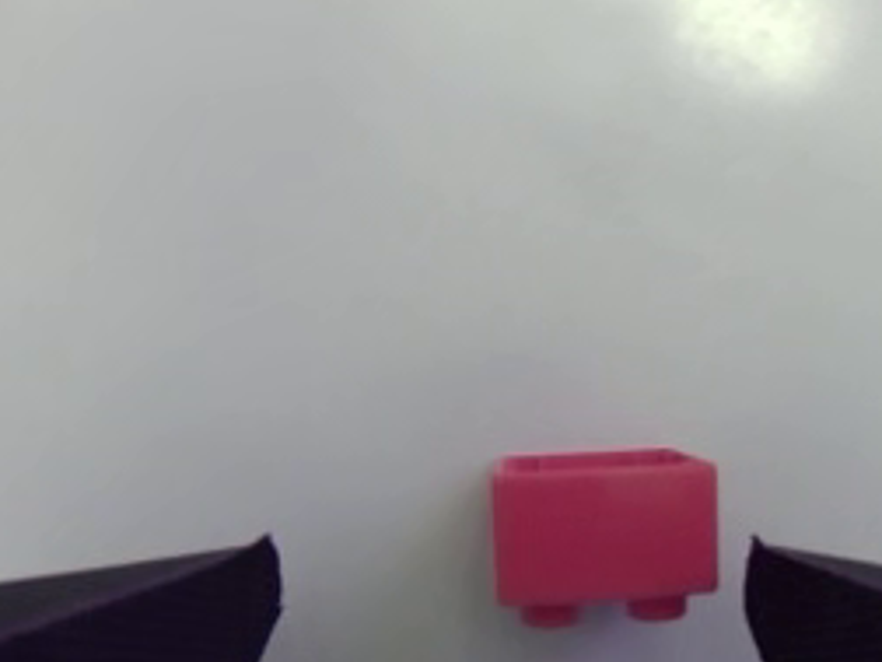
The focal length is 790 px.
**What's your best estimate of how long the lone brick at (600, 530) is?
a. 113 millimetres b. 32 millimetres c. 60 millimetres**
b. 32 millimetres

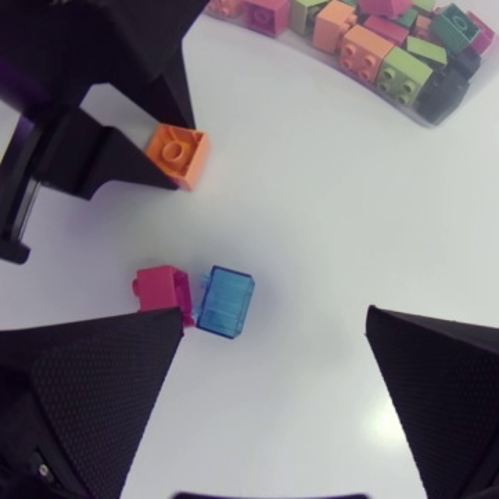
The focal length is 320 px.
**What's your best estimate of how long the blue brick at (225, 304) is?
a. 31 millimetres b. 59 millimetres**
a. 31 millimetres

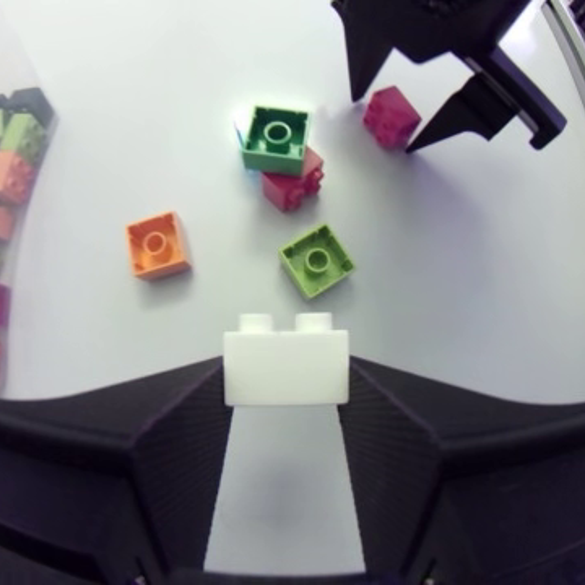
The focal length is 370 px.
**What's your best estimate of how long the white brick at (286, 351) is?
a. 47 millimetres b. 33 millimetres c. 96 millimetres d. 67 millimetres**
b. 33 millimetres

